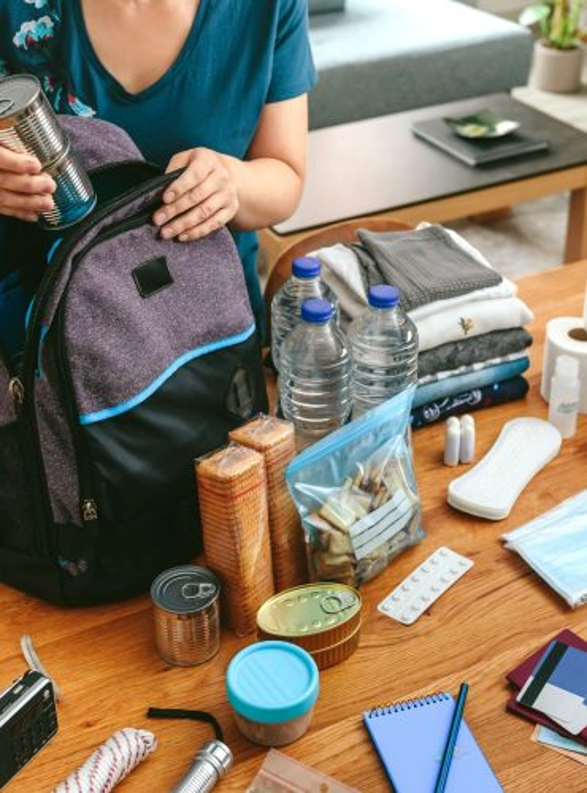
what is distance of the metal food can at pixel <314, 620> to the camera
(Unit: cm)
170.3 centimetres.
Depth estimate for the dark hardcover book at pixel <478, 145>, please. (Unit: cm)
377.9 centimetres.
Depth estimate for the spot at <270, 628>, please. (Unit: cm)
168.8 centimetres.
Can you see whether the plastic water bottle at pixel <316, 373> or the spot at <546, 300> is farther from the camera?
The spot at <546, 300>.
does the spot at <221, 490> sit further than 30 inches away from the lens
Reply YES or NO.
YES.
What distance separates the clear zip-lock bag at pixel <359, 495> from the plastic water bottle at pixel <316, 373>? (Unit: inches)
7.0 inches.
